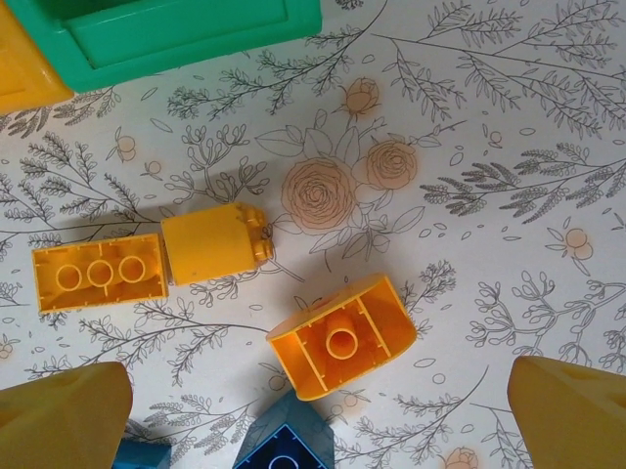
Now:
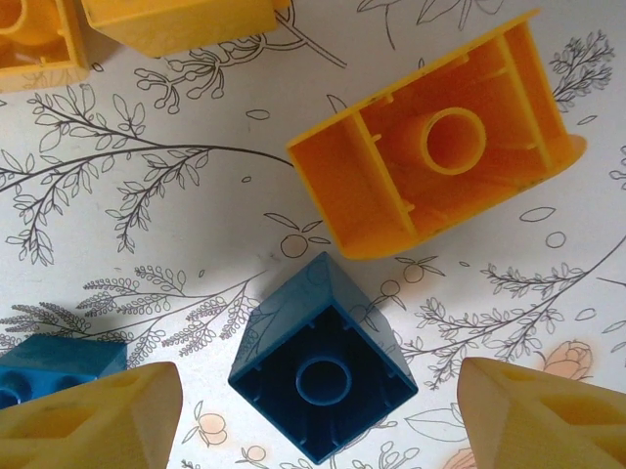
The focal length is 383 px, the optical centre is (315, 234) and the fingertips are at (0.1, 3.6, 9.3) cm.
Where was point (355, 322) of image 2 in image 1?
[298, 436]
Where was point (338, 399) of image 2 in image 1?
out of view
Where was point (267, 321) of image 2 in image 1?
[260, 431]
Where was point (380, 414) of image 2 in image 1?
out of view
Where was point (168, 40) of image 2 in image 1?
[209, 277]
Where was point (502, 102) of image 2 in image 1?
[366, 323]
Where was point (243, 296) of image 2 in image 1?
[246, 414]
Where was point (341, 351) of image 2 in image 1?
[294, 451]
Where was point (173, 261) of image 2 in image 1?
[204, 392]
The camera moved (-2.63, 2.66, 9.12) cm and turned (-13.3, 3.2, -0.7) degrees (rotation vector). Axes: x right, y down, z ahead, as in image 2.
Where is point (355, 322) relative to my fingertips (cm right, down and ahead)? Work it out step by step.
In image 1: (298, 436)
Lens distortion: small
With the camera's turn undone = (298, 436) rotated by (13.3, -3.2, 0.7) degrees = (277, 333)
Disparity in x = 277 − 355 = -78 px
Pixels from centre = 277 − 315 = -38 px
Depth = (focal length × move right − pixels from centre × move ahead) / disparity = (383 × (-2.63) − (-38) × 9.12) / (-78) = (-1007.29 − (-346.56)) / (-78) = -660.73 / (-78) = 8.5 cm
Right of the camera = (x − centre x) × depth / focal length = (355 − 315) × 8.5 / 383 = 0.9 cm
Down from the camera = (y − centre y) × depth / focal length = (322 − 234) × 8.5 / 383 = 2.0 cm
Offset = (right, down, depth) − fingertips = (0.9, 2.0, 8.5) − (0.1, 3.6, 9.3) = (0.8, -1.6, -0.8) cm
Would the fingertips close on that exact spot? maybe
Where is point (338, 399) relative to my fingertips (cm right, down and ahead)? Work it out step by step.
In image 1: out of view, so can't triangulate
Depth by eye ≈ 8.9 cm
Right of the camera = (x − centre x) × depth / focal length = (338 − 315) × 8.9 / 383 = 0.5 cm
Down from the camera = (y − centre y) × depth / focal length = (399 − 234) × 8.9 / 383 = 3.8 cm
Offset = (right, down, depth) − fingertips = (0.5, 3.8, 8.9) − (0.1, 3.6, 9.3) = (0.4, 0.2, -0.4) cm
Would the fingertips close on that exact spot? yes
